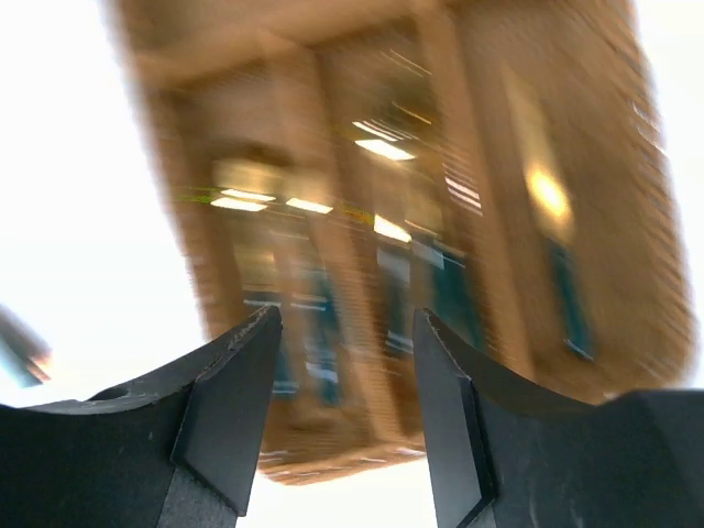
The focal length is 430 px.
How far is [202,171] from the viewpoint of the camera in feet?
0.936

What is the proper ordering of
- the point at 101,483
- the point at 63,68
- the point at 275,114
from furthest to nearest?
the point at 63,68 → the point at 275,114 → the point at 101,483

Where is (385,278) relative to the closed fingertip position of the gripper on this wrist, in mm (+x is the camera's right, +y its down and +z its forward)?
(23, -6, 166)

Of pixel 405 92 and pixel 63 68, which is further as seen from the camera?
pixel 63 68

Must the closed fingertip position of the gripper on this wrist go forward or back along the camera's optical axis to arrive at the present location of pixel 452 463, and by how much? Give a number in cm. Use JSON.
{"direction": "back", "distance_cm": 6.2}

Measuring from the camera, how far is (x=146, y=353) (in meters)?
0.347

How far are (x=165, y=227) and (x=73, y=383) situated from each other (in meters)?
0.157

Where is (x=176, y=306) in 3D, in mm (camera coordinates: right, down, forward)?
(-147, 36, 340)

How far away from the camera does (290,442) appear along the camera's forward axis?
300mm

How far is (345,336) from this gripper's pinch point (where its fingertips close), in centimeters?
17.5

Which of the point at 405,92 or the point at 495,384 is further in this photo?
the point at 405,92

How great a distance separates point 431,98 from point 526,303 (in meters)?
0.159

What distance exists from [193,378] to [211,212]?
8.62 inches

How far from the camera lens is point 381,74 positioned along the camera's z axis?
0.296 metres

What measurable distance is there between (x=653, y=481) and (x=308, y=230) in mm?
292

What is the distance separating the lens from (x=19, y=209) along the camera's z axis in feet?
1.124

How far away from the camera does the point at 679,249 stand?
0.245 metres

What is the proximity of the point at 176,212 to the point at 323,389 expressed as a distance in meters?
0.163

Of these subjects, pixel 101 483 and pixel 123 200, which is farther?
pixel 123 200

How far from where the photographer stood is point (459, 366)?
0.091 metres

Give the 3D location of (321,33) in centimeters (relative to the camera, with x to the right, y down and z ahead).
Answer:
(-2.3, -13.3, 25.1)

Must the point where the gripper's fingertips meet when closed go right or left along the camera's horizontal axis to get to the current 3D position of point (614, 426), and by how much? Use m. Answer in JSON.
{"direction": "right", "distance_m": 0.028}

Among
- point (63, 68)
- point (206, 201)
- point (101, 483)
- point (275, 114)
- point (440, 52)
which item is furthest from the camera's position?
point (63, 68)

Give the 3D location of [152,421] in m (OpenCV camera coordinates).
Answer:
(-0.030, 0.023, 0.061)

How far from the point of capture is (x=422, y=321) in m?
0.133

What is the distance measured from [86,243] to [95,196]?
0.039m

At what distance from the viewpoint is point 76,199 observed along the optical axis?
338 mm
